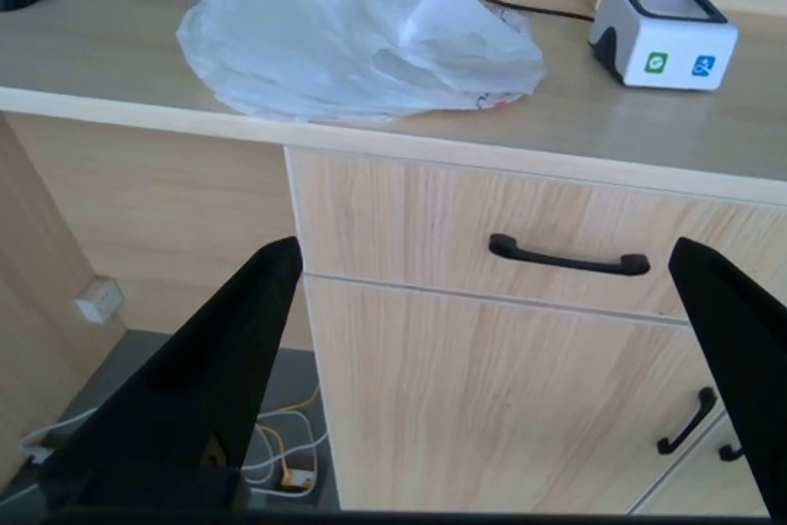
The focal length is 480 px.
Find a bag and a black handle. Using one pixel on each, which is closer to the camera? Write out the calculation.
Bag: pixel (298, 59), depth ~ 33.6 cm
Black handle: pixel (727, 452), depth ~ 52.0 cm
Compare the depths: 33.6 < 52.0
Answer: bag
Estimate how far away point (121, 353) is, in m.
1.370
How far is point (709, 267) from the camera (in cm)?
11.5
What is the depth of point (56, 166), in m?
1.028
